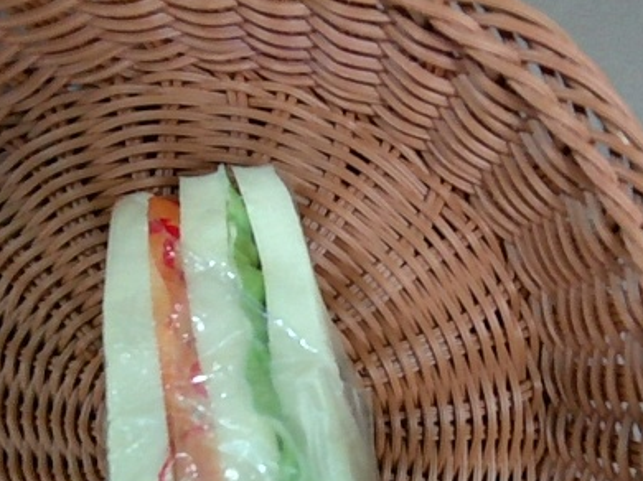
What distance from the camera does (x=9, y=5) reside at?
16.9cm

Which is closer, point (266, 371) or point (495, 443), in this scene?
point (266, 371)

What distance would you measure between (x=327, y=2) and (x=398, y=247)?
0.070 m

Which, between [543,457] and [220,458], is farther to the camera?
[543,457]

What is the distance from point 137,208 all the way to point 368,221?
66mm

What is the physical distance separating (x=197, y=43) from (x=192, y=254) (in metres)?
0.066

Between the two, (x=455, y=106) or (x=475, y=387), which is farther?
(x=475, y=387)

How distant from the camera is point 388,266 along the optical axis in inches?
7.54

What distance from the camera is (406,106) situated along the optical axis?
0.574ft

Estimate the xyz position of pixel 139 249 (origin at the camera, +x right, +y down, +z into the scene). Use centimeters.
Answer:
(-4.2, 0.2, 15.3)

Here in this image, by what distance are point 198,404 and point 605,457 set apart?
11.8 cm

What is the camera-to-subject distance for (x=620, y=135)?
0.145m

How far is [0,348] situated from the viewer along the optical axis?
204mm

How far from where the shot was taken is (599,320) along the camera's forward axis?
0.167 meters

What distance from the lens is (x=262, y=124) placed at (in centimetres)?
19.5

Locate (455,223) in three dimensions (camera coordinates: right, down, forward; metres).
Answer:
(0.040, -0.005, 0.189)

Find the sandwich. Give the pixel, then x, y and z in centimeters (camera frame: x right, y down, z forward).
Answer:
(231, 453), at (-1.6, 3.9, 11.5)

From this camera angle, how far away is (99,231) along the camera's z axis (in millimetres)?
200
